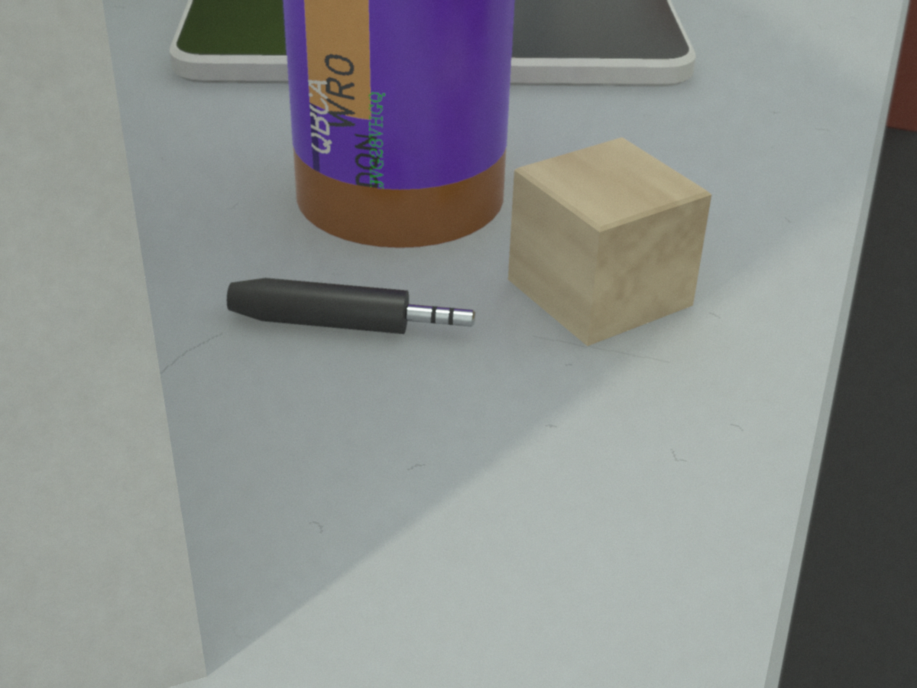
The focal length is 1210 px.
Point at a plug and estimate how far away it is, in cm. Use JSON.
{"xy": [336, 306], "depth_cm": 24.1}
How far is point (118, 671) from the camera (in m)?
0.169
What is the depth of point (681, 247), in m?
0.243
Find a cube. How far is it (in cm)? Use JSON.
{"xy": [606, 238], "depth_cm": 22.9}
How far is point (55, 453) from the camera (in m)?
0.145
